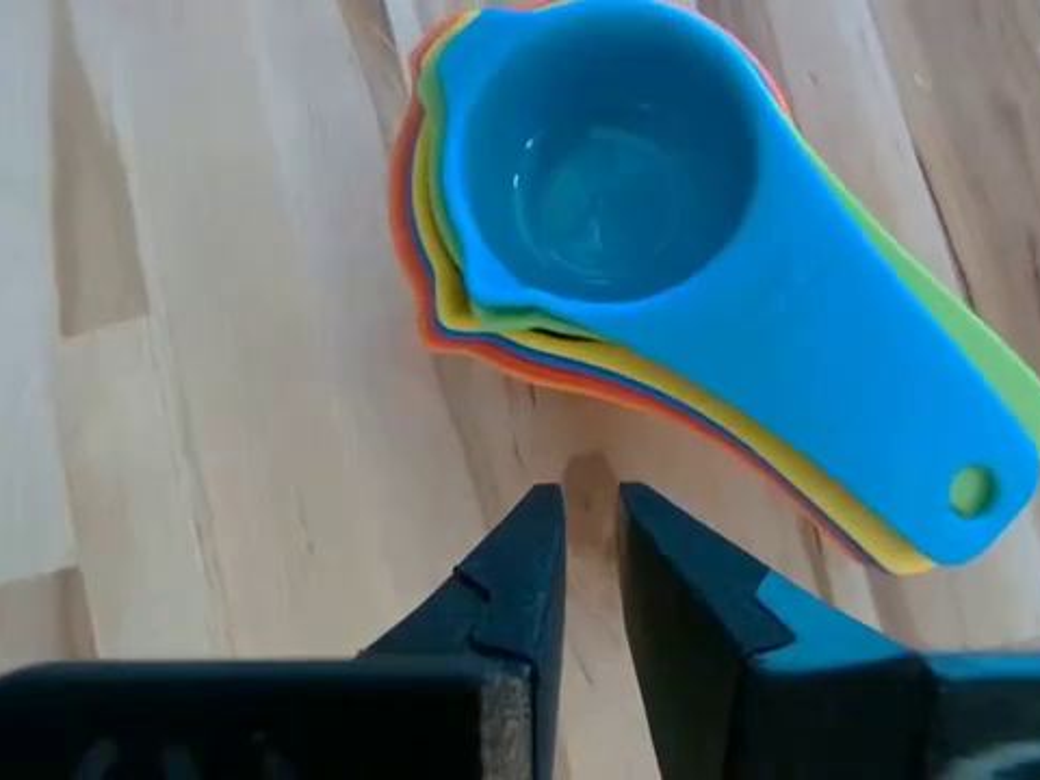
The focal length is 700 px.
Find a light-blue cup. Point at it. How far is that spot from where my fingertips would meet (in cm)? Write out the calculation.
Where the fingertips would meet: at (596, 514), depth ~ 10.9 cm
Light-blue cup: at (648, 215), depth ~ 14.4 cm
Forward = object depth - fingertip depth = 14.4 - 10.9 = 3.5 cm
Right of the fingertips ~ 1.4 cm
Down from the fingertips ~ -5.5 cm
Straight-line distance = sqrt(forward**2 + right**2 + down**2) = sqrt(3.5**2 + 1.4**2 + (-5.5)**2) = 6.7 cm
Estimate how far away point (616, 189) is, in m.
0.147
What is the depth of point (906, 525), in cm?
13.0
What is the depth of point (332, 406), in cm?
20.6
